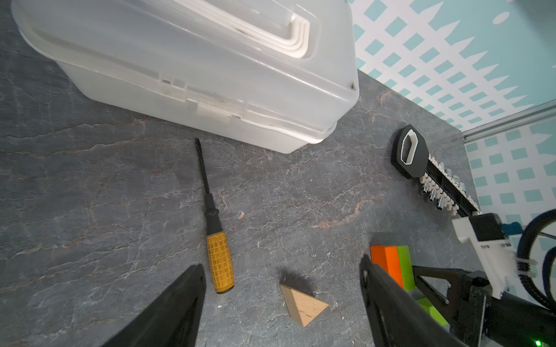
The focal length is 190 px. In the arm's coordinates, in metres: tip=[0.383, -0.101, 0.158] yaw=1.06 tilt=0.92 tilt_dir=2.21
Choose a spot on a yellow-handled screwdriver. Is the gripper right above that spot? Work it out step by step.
Yellow-handled screwdriver: pixel (215, 229)
Where the gripper would land: (223, 260)
Error right in the image ≈ -0.011 m
Error up in the image ≈ 0.029 m
Image right, in the arm's axes = (cos(yaw), sin(yaw)) = (cos(1.06), sin(1.06)) = (0.489, 0.872)
Image up, in the arm's axes = (-sin(yaw), cos(yaw)) = (-0.872, 0.489)
Move = error right × image right + error up × image up = -0.011 × (0.489, 0.872) + 0.029 × (-0.872, 0.489) = (-0.031, 0.005) m
Goal = tip + move = (0.383, -0.101) + (-0.031, 0.005) = (0.352, -0.096) m
Distance to move = √((-0.031)² + 0.005²) = 0.031 m
Lined up (within 0.02 m)? 0.031 ≥ 0.02, so no
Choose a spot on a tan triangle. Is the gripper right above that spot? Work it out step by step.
Tan triangle: pixel (303, 302)
Where the gripper would land: (223, 260)
Error right in the image ≈ 0.091 m
Error up in the image ≈ -0.044 m
Image right, in the arm's axes = (cos(yaw), sin(yaw)) = (cos(1.06), sin(1.06)) = (0.489, 0.872)
Image up, in the arm's axes = (-sin(yaw), cos(yaw)) = (-0.872, 0.489)
Move = error right × image right + error up × image up = 0.091 × (0.489, 0.872) + (-0.044) × (-0.872, 0.489) = (0.083, 0.058) m
Goal = tip + move = (0.383, -0.101) + (0.083, 0.058) = (0.466, -0.043) m
Distance to move = √(0.083² + 0.058²) = 0.101 m
Lined up (within 0.02 m)? 0.101 ≥ 0.02, so no
